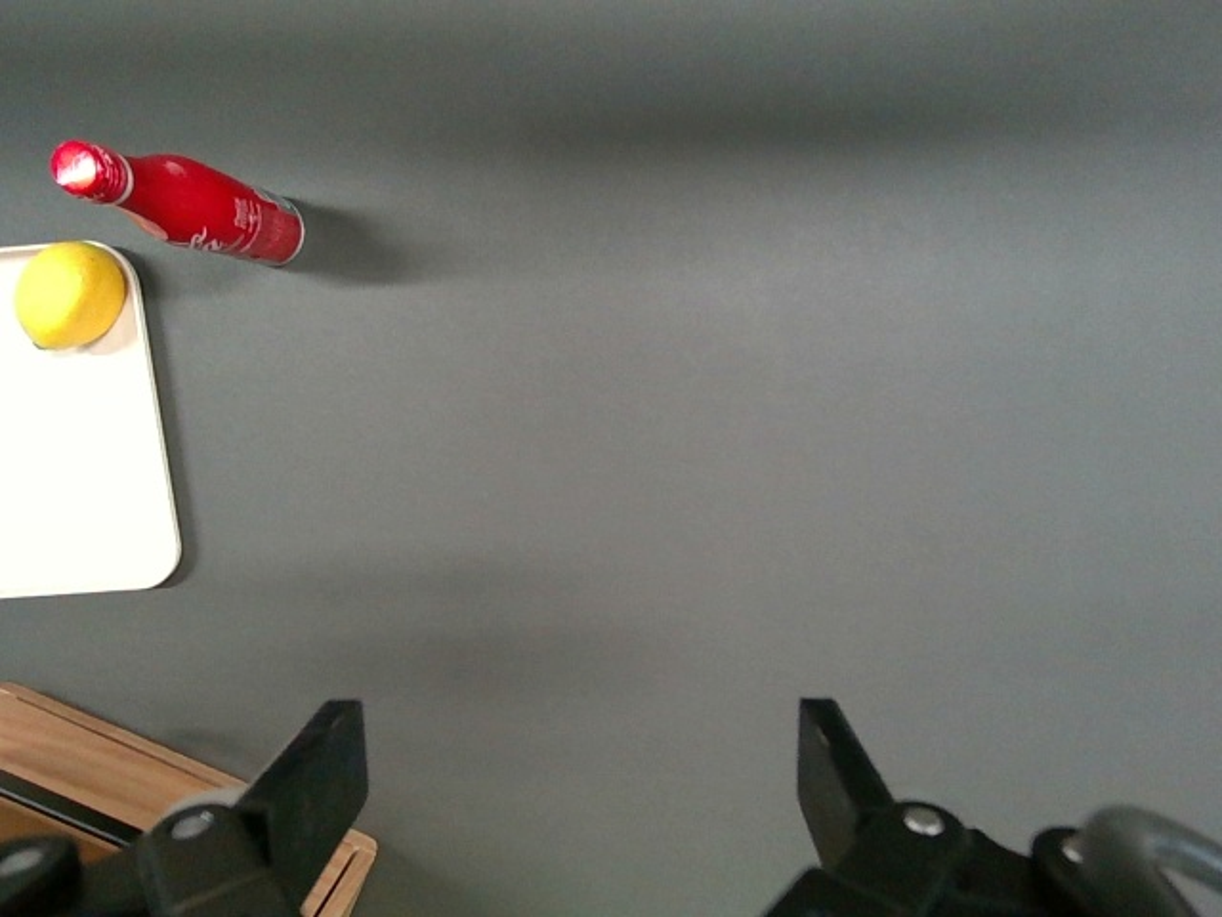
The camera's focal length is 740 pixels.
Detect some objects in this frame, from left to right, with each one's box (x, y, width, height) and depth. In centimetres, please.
- white tray: [0, 245, 181, 353], 57.1 cm
- brown wooden box: [0, 684, 376, 233], 54.9 cm
- yellow lemon: [15, 241, 111, 109], 50.8 cm
- red bottle: [50, 139, 254, 127], 41.4 cm

